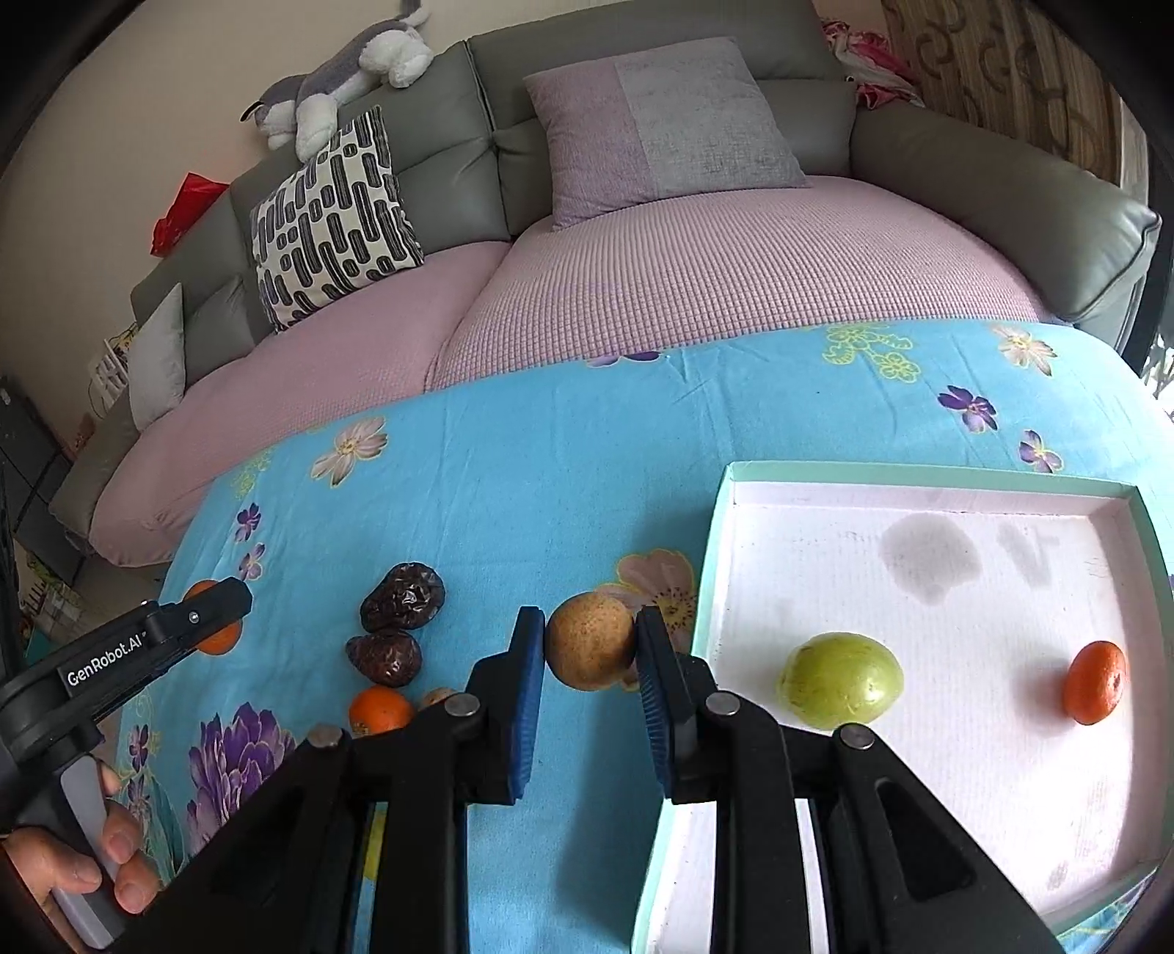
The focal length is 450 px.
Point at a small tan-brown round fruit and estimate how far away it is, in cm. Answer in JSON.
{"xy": [588, 630], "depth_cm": 11.4}
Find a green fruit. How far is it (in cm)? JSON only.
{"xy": [841, 677], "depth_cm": 13.2}
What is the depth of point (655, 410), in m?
0.293
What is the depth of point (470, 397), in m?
0.358
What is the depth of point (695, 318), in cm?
37.4
